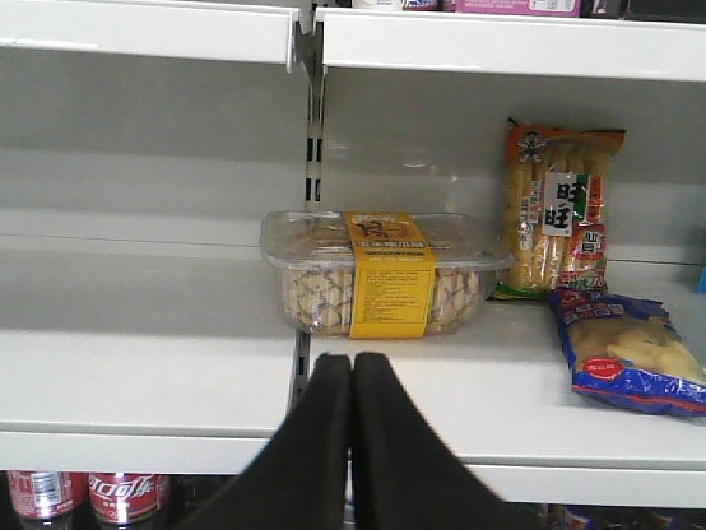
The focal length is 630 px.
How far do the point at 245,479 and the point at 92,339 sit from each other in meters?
0.560

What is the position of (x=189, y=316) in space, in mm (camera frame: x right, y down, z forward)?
(-164, 52, 637)

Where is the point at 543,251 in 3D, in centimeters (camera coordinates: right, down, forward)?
(20.9, -1.5, 69.4)

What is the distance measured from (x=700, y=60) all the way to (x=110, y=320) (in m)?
0.536

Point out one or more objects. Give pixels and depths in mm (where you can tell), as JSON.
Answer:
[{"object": "yellow band", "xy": [384, 277]}, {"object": "blue snack bag", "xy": [632, 365], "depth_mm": 516}]

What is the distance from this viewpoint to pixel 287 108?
2.363 ft

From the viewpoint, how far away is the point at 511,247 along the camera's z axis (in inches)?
27.65

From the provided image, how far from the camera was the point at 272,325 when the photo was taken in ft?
2.066

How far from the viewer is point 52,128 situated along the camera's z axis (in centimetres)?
72.4

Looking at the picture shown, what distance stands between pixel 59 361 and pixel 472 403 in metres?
0.352

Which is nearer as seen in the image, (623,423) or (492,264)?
(623,423)

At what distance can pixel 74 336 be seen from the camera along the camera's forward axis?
1.936 ft

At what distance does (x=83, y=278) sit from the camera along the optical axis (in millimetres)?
711

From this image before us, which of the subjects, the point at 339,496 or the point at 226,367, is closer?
the point at 339,496

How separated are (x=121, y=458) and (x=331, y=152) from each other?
411mm

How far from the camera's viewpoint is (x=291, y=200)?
760mm

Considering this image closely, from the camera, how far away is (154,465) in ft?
1.531
